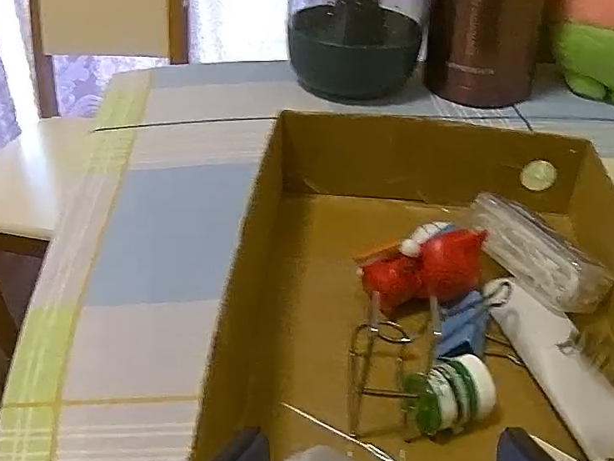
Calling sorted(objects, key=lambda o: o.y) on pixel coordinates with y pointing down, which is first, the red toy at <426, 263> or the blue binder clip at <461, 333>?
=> The red toy
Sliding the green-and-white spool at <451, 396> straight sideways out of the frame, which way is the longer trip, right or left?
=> Left
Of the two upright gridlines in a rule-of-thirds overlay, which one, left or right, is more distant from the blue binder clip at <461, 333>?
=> Left
